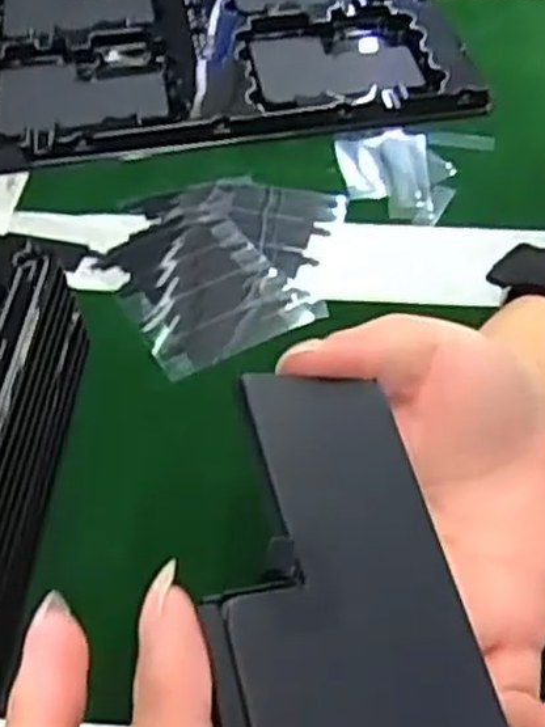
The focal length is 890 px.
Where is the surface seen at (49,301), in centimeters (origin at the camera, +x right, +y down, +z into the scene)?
(-8.2, -2.3, 33.4)

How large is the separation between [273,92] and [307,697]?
0.38m

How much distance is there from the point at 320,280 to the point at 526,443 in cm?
16.1

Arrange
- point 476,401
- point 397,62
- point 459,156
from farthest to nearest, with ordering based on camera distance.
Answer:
point 397,62, point 459,156, point 476,401

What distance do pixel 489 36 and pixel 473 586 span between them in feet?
1.31

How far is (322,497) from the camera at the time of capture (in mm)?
188

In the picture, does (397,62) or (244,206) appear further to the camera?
(397,62)

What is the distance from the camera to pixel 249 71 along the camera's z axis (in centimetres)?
49.3

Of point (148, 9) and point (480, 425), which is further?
point (148, 9)

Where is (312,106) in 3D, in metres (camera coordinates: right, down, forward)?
(0.021, -0.135, 0.466)

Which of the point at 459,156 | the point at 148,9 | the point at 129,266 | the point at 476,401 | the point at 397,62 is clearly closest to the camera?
the point at 476,401

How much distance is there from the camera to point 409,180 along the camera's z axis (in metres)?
0.44

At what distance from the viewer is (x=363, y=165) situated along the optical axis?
44.8 cm

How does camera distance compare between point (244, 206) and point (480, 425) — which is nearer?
point (480, 425)

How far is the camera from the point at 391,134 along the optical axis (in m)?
0.47

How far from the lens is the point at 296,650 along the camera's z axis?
0.16 metres

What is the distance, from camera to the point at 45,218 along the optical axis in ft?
1.41

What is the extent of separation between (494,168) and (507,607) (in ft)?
0.89

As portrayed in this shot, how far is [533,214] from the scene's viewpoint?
0.41 meters

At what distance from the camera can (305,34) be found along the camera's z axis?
0.52m

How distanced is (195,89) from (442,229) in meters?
0.16

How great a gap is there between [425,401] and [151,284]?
189 millimetres

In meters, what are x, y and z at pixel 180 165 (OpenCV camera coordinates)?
(-0.046, -0.100, 0.453)
